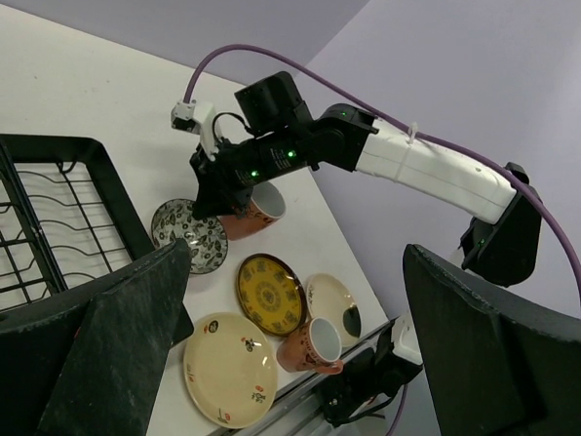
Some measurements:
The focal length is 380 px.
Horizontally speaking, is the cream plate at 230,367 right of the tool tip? No.
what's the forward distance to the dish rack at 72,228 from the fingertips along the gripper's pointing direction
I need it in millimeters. About 182 mm.
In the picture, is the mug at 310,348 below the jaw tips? Yes.
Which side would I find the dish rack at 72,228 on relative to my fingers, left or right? Left.
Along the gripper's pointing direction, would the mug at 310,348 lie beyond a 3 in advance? Yes.
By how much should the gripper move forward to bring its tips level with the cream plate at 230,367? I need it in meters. About 0.078 m.
